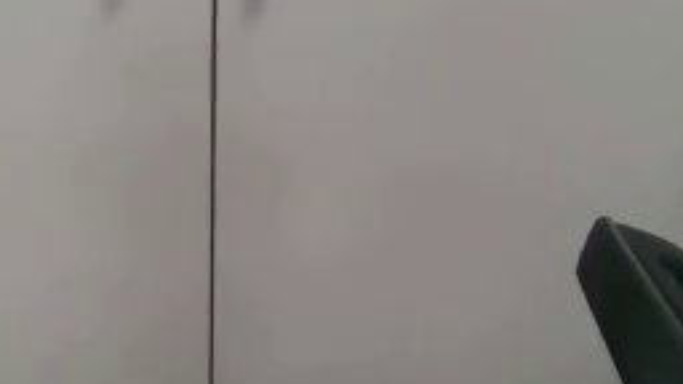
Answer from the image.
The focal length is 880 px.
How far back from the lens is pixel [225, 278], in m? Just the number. 0.671
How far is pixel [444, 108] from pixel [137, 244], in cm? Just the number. 24.1
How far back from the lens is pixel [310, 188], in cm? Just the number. 62.6
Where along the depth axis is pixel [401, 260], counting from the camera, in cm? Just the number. 67.3
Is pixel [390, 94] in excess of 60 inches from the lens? No
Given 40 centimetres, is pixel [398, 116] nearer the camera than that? No
